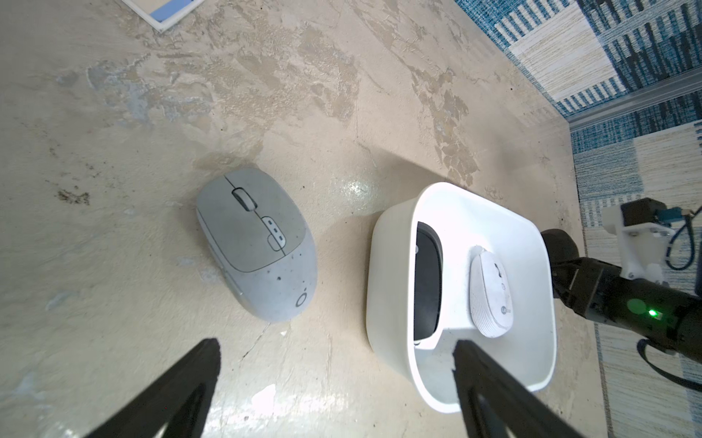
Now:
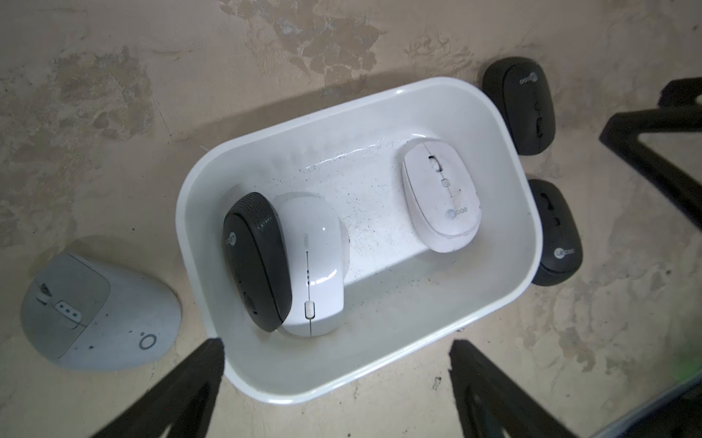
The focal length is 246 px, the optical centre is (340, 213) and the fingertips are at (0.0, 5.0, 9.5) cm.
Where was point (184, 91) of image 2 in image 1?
[375, 115]
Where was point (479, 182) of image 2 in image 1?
[516, 297]
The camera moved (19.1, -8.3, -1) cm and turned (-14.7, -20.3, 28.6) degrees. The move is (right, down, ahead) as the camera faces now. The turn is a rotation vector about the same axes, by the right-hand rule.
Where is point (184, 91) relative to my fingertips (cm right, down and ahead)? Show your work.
Same point in image 1: (375, 115)
Lens distortion: small
With the camera's turn undone = (375, 115) rotated by (14.7, 20.3, -28.6) degrees = (396, -11)
Shift in x = 396 − 184 = 212 px
Pixels from centre = 396 − 340 = 56 px
Depth = (focal length × move right − pixels from centre × move ahead) ÷ shift = (246 × 19.1 − 56 × (-1)) ÷ 212 = (4698.6 − (-56)) ÷ 212 = 4754.6 ÷ 212 = 22.4 cm
Right of the camera ≈ -14.2 cm
Down from the camera ≈ -10.4 cm
From the fingertips = (right, down, depth) − fingertips = (-14.2, -10.4, 22.4) − (0.0, 5.0, 9.5) = (-14.2, -15.4, 12.9) cm
Would closing now pinch that exact spot? no
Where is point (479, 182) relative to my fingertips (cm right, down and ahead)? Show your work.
Same point in image 1: (516, 297)
Lens distortion: small
With the camera's turn undone = (516, 297) rotated by (14.7, 20.3, -28.6) degrees = (711, 92)
Shift in x = 711 − 479 = 232 px
Pixels from centre = 711 − 340 = 371 px
Depth = (focal length × move right − pixels from centre × move ahead) ÷ shift = (246 × 19.1 − 371 × (-1)) ÷ 232 = (4698.6 − (-371)) ÷ 232 = 5069.6 ÷ 232 = 21.9 cm
Right of the camera ≈ 12.5 cm
Down from the camera ≈ -2.5 cm
From the fingertips = (right, down, depth) − fingertips = (12.5, -2.5, 21.9) − (0.0, 5.0, 9.5) = (12.5, -7.5, 12.4) cm
Would closing now pinch that exact spot? no
